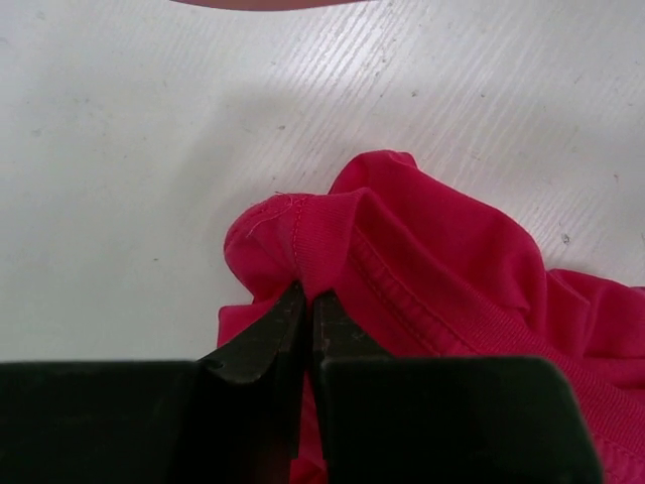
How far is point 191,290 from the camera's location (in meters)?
0.18

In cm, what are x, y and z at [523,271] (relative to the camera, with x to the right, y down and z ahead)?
(6.2, 0.8, 12.2)

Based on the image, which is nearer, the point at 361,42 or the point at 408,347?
the point at 408,347

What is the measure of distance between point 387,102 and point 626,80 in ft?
0.32

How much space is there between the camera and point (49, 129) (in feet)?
0.55

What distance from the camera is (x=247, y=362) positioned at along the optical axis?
0.248 ft

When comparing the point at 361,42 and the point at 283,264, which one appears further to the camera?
the point at 361,42

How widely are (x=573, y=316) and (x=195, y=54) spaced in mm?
173

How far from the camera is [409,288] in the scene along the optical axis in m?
0.12

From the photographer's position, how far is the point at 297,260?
12.9 cm

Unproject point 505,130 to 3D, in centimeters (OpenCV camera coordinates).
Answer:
(7.5, -4.9, 16.3)

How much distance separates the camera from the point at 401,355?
127 millimetres

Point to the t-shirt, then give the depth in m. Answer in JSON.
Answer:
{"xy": [423, 262], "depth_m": 0.125}

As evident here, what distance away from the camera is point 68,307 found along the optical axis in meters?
0.18

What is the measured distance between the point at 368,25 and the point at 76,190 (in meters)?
0.14

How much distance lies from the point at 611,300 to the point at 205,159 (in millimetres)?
165

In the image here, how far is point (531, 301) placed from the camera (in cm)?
12.2
